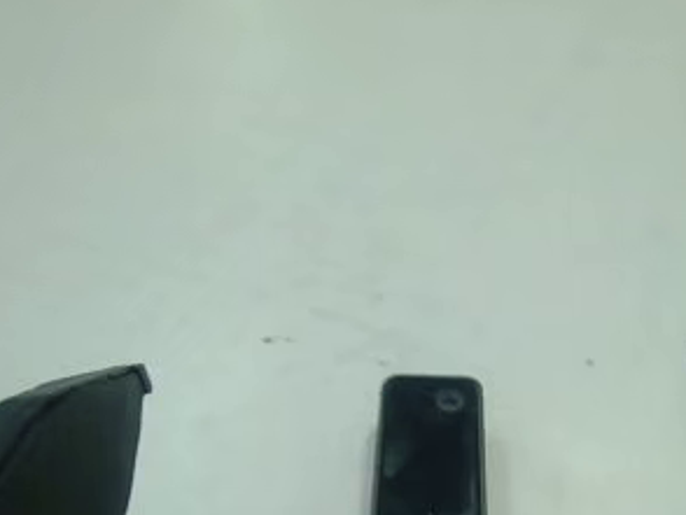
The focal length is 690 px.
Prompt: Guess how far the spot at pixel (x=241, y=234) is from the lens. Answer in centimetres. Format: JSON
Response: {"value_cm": 25.1}

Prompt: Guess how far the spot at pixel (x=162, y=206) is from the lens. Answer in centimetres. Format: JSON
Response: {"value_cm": 26.6}

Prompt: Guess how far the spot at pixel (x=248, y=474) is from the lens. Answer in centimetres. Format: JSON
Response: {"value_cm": 17.9}

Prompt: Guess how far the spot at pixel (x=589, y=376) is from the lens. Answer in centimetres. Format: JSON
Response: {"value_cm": 19.2}

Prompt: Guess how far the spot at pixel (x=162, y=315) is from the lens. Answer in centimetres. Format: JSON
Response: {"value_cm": 22.5}

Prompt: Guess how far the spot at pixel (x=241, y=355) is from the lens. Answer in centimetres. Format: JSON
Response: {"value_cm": 21.0}

